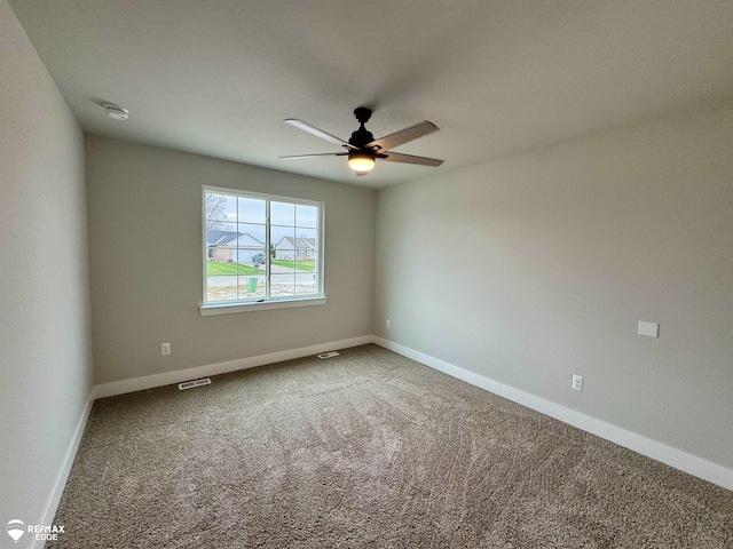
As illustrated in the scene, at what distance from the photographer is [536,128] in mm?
2484

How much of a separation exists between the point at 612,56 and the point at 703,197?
1.27 m

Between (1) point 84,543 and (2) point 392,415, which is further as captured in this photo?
(2) point 392,415

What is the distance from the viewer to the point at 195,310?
3.47 metres

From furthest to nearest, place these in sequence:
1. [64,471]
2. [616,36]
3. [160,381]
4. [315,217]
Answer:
[315,217] > [160,381] > [64,471] > [616,36]

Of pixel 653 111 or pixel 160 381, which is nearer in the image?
pixel 653 111

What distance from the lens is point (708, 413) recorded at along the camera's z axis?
2102mm

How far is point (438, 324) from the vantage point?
13.0 feet

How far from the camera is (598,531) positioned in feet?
5.47

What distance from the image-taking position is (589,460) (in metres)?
2.25

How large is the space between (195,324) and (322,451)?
2.12m

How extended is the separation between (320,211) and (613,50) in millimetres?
3417

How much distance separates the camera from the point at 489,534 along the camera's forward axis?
162 centimetres

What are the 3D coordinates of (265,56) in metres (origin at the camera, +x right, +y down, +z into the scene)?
(-0.54, -1.17, 1.66)

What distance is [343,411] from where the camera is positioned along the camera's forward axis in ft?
9.39

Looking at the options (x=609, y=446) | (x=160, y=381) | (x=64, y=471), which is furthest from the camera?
(x=160, y=381)

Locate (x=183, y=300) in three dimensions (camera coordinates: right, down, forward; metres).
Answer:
(-1.99, 0.28, 3.39)

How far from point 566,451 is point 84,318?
4040mm

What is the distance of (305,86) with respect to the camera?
194cm

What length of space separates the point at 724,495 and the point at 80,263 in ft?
16.0

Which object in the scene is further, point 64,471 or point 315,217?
point 315,217

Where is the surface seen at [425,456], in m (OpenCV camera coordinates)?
(0.42, 1.31, 2.24)

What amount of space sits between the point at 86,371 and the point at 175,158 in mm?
2174
